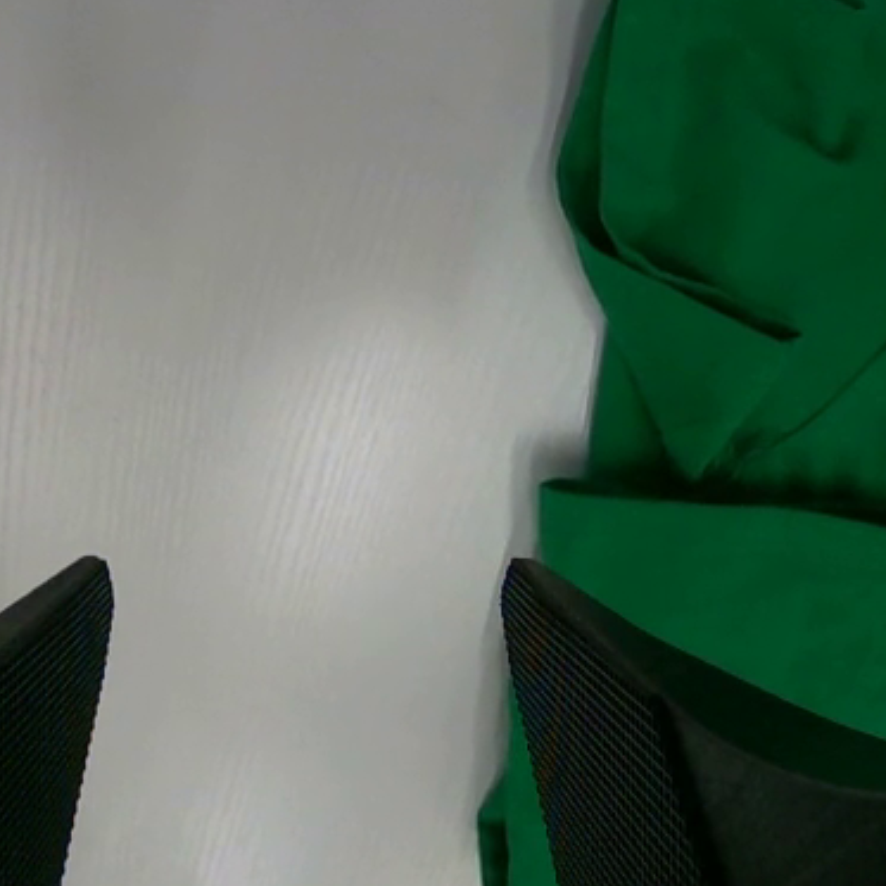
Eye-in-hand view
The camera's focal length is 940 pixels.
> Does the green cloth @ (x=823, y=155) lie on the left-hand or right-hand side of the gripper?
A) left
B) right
B)
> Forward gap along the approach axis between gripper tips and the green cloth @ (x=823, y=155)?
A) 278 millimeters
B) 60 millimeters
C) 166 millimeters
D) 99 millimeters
C)
